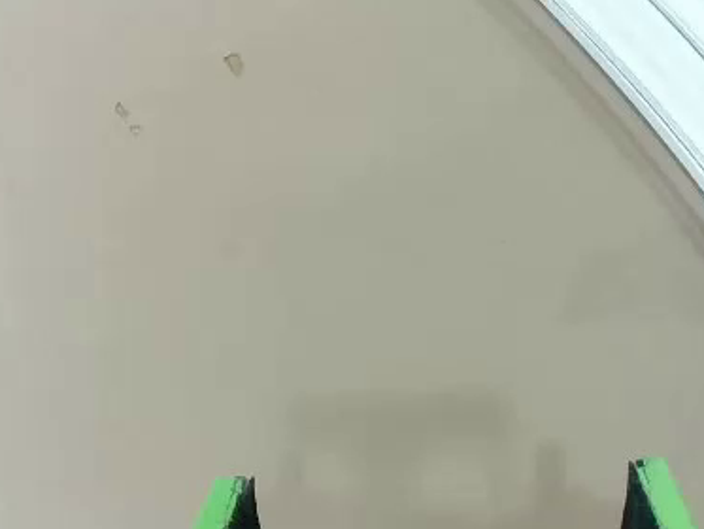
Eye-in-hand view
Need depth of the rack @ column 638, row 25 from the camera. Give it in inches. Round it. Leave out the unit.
10
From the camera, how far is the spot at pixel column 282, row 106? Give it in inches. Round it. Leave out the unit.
11
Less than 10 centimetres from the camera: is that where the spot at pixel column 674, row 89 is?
No
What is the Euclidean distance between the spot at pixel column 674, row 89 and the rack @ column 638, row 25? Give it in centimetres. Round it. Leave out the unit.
3
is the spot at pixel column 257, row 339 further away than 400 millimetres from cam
No
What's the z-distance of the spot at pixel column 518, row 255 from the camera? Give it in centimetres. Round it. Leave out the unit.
25
